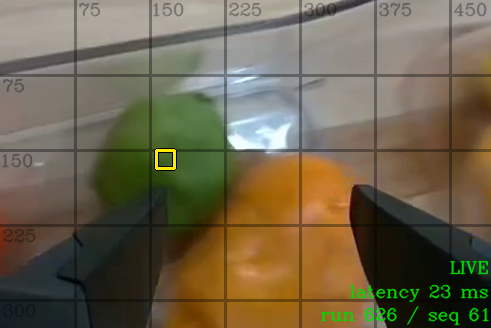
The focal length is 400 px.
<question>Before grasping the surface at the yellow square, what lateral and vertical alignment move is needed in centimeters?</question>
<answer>left: 2.9 cm and up: 0.7 cm</answer>
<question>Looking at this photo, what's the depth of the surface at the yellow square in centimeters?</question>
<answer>12.3 cm</answer>
